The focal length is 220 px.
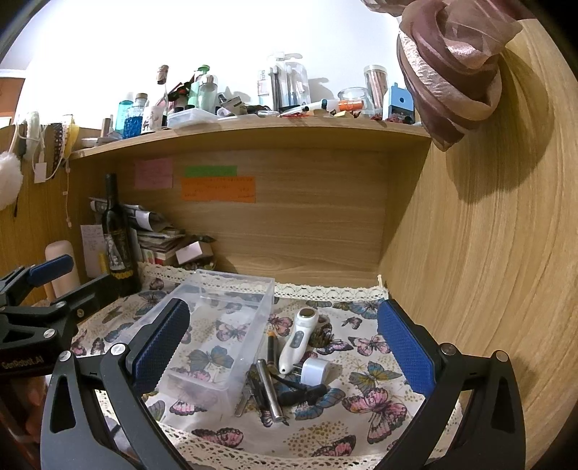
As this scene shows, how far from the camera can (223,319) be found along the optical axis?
39.2 cm

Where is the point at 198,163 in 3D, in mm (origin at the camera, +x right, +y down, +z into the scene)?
(-216, -196, 519)

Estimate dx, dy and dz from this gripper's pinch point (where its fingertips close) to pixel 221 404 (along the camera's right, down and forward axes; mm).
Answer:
(-69, 142, 59)

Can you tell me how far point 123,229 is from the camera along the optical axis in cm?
41.1

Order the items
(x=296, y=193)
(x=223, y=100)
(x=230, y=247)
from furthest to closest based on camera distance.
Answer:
(x=230, y=247) > (x=296, y=193) > (x=223, y=100)

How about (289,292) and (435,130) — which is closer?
(435,130)

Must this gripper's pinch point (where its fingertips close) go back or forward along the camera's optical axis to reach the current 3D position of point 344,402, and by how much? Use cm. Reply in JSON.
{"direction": "forward", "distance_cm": 8.8}

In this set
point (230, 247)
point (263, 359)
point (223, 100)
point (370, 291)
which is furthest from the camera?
point (230, 247)

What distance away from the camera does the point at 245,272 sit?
0.579 meters

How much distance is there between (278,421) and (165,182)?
0.598 m

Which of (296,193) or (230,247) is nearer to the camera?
(296,193)

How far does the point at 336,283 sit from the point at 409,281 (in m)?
0.236

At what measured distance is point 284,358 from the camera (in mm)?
287

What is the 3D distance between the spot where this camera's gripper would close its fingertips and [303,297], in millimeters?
360

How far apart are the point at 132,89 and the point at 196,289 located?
70.1cm

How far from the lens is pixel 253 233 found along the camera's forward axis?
0.552 m

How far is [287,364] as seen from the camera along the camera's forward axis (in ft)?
0.909

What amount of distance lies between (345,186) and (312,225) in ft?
0.395

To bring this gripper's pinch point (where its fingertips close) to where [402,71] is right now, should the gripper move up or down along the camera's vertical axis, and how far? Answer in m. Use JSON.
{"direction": "up", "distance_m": 0.187}

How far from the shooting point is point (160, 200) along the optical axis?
1.824 feet

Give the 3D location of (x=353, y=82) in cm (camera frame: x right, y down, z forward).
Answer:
(17.7, -39.8, 44.0)

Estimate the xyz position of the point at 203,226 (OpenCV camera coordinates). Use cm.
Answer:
(-21.1, -3.5, 56.3)

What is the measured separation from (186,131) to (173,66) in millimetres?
450

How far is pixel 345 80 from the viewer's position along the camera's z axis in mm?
441

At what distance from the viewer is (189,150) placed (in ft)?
1.545

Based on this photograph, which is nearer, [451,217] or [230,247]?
[451,217]

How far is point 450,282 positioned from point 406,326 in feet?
0.687
